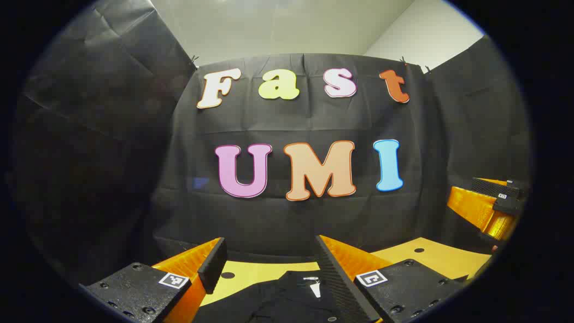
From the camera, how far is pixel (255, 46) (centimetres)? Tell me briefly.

Pixel (255, 46) appears at a camera distance of 191.8 centimetres.

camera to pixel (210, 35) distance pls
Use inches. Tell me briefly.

In this image, the depth of pixel (210, 35) is roughly 59.6 inches.

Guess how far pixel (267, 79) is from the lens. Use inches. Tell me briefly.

Pixel (267, 79) is at a depth of 35.7 inches.

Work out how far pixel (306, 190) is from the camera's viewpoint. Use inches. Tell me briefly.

Pixel (306, 190) is at a depth of 30.1 inches.

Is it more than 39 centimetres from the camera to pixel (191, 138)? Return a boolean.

true

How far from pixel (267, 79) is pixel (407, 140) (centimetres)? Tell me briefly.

The direct distance between pixel (407, 140) and pixel (267, 79) works out to 89.0 centimetres.

